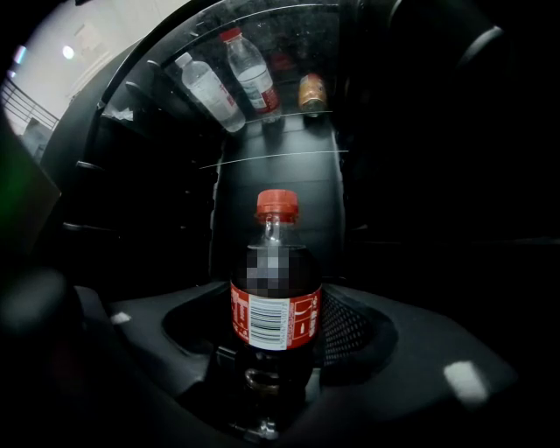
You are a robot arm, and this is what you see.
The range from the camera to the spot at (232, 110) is 25.2 cm.
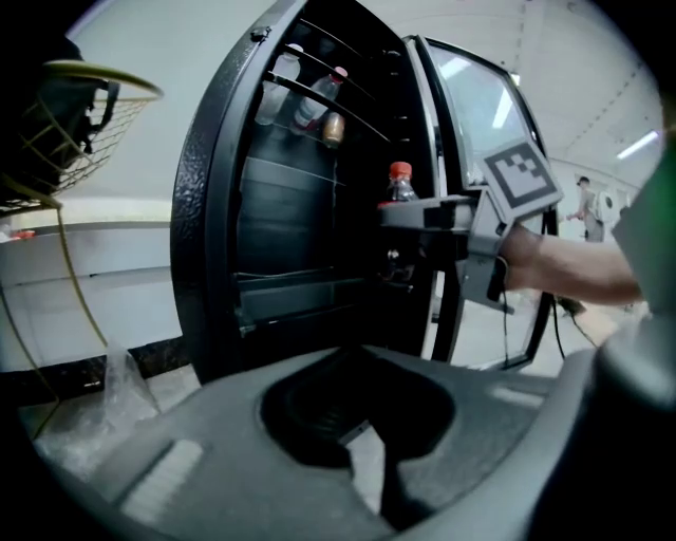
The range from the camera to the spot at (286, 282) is 35.0 cm.
